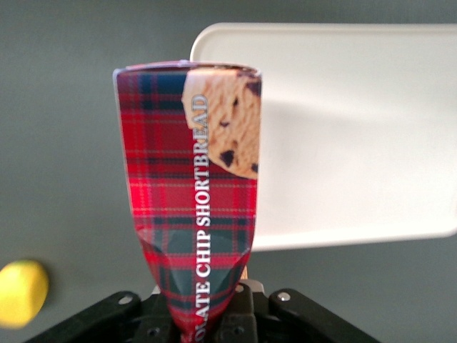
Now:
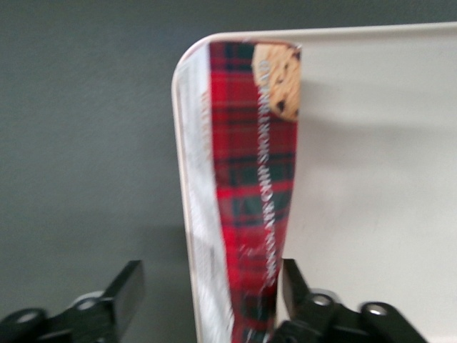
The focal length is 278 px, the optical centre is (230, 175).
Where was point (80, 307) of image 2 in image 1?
on the gripper
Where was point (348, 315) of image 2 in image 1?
on the gripper
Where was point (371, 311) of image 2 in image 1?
on the gripper
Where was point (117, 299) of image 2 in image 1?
on the gripper
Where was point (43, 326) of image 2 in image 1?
on the gripper
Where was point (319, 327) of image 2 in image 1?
on the gripper
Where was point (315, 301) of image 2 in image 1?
on the gripper
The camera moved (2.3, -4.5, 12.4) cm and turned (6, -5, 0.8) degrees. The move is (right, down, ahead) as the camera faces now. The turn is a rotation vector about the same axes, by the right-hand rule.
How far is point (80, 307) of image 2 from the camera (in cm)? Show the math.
Same point in image 1: it moves with the camera, so can't triangulate
Depth by eye ≈ 10.5 cm
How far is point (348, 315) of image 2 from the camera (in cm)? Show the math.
Same point in image 1: it moves with the camera, so can't triangulate
Depth by eye ≈ 10.5 cm
